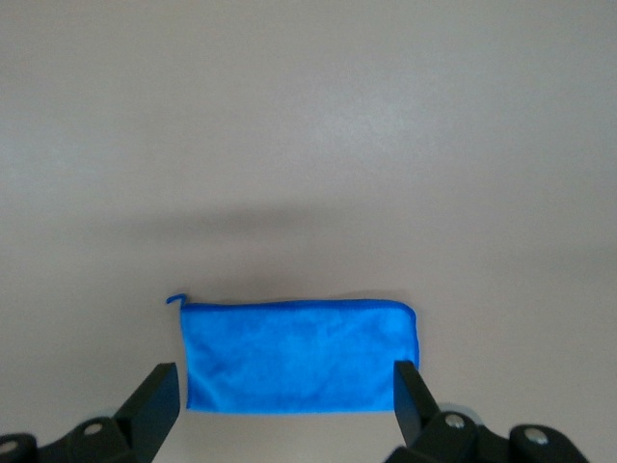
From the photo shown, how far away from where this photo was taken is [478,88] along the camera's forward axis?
414 mm

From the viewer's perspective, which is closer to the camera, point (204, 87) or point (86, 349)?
point (204, 87)

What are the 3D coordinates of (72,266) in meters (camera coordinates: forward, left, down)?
(0.461, 0.297, 0.042)

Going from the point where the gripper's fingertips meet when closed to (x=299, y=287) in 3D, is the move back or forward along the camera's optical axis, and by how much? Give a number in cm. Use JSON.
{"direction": "forward", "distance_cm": 29.7}

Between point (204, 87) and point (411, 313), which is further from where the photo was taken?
point (411, 313)

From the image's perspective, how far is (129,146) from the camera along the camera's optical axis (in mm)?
433

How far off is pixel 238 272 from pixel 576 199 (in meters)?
0.412

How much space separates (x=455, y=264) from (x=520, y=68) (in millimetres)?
231

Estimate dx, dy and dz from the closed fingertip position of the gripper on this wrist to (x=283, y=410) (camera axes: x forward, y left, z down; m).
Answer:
(0.323, 0.025, 0.173)

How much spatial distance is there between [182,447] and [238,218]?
0.326 m

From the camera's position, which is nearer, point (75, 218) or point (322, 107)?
point (322, 107)

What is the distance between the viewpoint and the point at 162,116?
426 millimetres

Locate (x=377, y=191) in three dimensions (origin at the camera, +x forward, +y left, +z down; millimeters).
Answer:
(437, -78, -49)

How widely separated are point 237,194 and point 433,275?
0.255 m

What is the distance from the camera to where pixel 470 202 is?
43.7 centimetres

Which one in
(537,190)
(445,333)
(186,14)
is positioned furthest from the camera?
(445,333)

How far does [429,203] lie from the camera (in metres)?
0.438

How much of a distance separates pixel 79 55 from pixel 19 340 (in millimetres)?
365

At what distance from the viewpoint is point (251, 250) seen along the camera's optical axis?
453mm

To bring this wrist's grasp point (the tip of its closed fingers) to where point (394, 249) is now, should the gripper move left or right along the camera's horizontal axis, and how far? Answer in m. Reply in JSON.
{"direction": "right", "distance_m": 0.112}

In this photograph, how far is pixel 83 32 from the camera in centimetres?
41.2

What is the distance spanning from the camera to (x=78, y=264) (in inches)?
18.11

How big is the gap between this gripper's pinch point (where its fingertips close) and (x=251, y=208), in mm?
300

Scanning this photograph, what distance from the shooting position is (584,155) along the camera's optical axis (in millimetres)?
425

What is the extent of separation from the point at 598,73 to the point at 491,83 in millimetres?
117

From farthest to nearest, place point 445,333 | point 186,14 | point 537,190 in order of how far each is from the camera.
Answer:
point 445,333 → point 537,190 → point 186,14

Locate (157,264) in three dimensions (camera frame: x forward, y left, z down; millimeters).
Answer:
(458, 189, 39)
